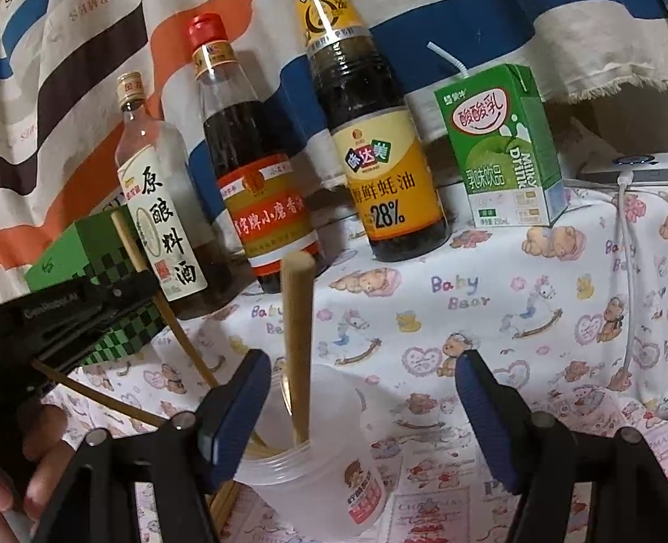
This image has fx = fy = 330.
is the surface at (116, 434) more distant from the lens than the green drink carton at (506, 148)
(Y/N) Y
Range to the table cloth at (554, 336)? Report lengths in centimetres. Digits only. 19.5
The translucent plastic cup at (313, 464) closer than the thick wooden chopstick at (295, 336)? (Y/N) N
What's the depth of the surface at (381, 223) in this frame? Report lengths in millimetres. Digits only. 216
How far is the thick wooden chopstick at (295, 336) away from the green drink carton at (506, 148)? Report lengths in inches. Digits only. 7.0
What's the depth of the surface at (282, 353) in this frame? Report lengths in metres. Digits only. 0.246
